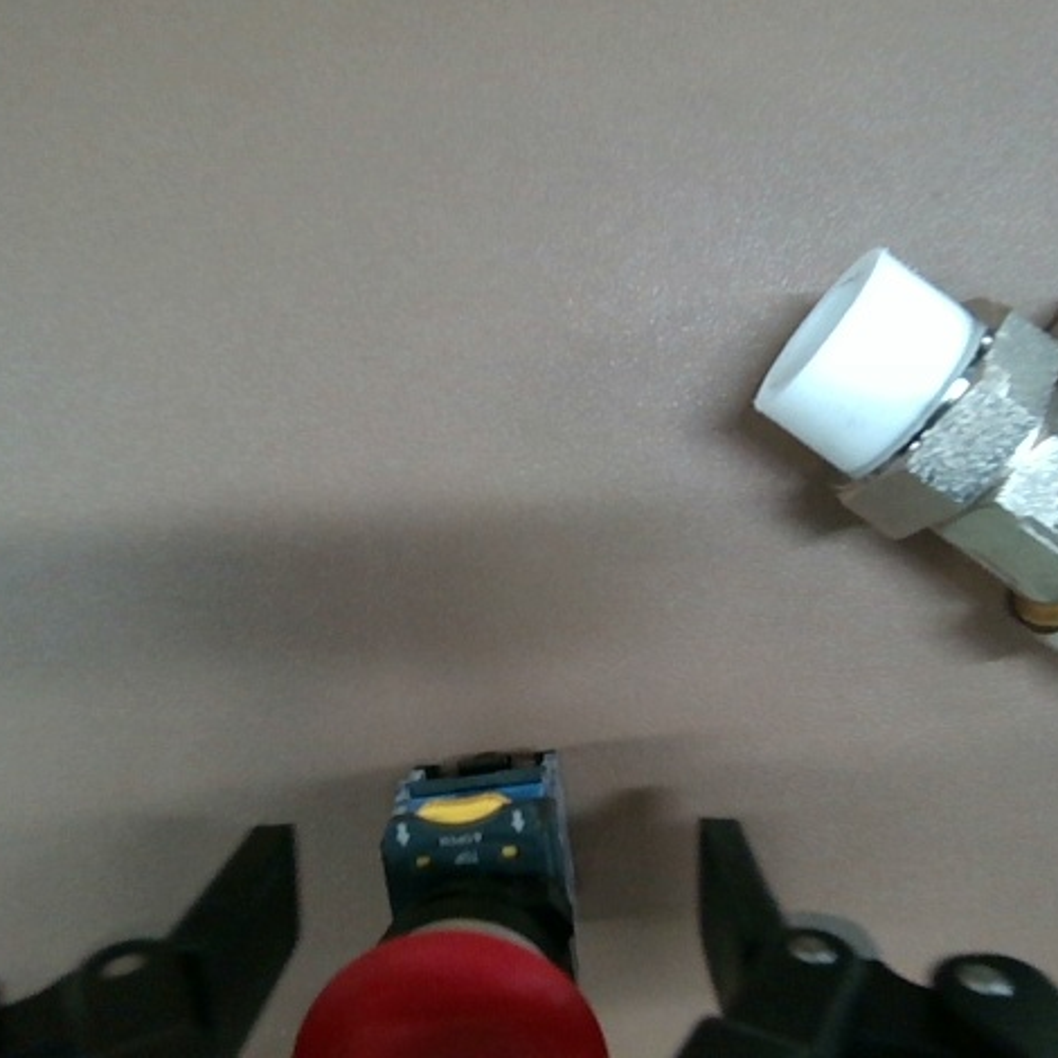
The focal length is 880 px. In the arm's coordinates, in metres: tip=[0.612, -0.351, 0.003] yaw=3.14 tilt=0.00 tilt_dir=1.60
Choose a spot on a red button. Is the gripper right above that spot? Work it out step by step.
Red button: pixel (446, 1005)
Going straight down, the gripper lands at: (502, 829)
Offset right in the picture ≈ -0.002 m
Offset up in the picture ≈ 0.014 m (measured parallel to the ground, though from here the point appears below the landing spot)
Picture right, in the arm's axes = (cos(yaw), sin(yaw)) = (cos(3.14), sin(3.14)) = (-1.000, 0.002)
Picture up, in the arm's axes = (-sin(yaw), cos(yaw)) = (-0.002, -1.000)
Move = offset right × picture right + offset up × picture up = -0.002 × (-1.000, 0.002) + 0.014 × (-0.002, -1.000) = (0.002, -0.014) m
Target = tip + move = (0.612, -0.351) + (0.002, -0.014) = (0.614, -0.365) m
Length of the move = √(0.002² + (-0.014)²) = 0.014 m
Lined up (within 0.02 m)? 0.014 < 0.02, so yes
